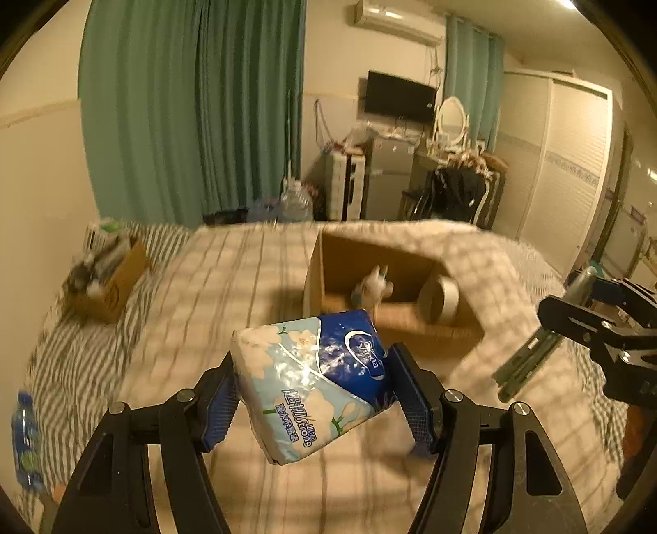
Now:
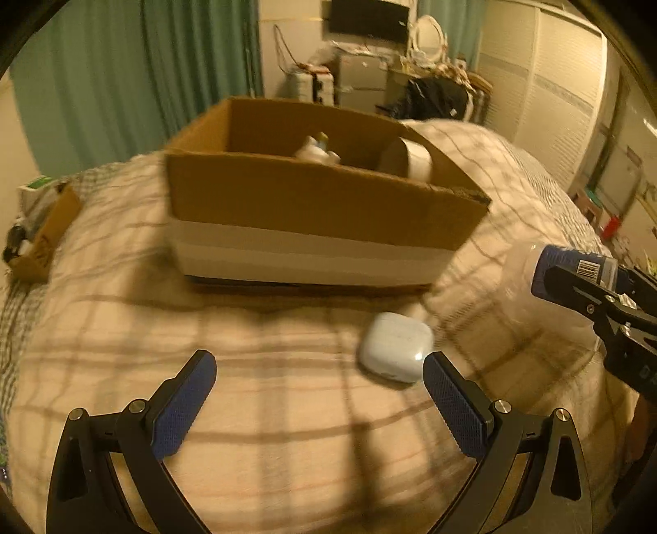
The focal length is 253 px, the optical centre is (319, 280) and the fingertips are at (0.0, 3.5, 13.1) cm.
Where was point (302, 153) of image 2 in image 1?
[369, 280]
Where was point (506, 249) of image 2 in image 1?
[499, 351]
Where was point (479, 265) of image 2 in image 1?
[477, 365]
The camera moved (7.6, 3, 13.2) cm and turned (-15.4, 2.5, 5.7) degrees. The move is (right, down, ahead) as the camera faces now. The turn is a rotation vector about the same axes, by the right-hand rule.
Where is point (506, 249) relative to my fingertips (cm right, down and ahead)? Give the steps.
In image 1: (499, 351)
Lens distortion: too large to triangulate
Depth by eye ≈ 21.2 cm
Right of the camera ≈ 19.9 cm
Down from the camera ≈ -3.4 cm
From the fingertips = (right, down, depth) − fingertips = (19.9, -3.4, 21.2) − (0.0, 3.5, 13.1) = (19.9, -6.9, 8.1) cm
Between the fingers? no
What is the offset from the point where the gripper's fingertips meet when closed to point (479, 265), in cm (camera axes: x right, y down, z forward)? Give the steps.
In image 1: (477, 365)
Lens distortion: too large to triangulate
Depth by eye ≈ 21.1 cm
Right of the camera ≈ 15.7 cm
Down from the camera ≈ -1.5 cm
From the fingertips = (right, down, depth) − fingertips = (15.7, -1.5, 21.1) − (0.0, 3.5, 13.1) = (15.7, -5.0, 8.0) cm
Between the fingers? no
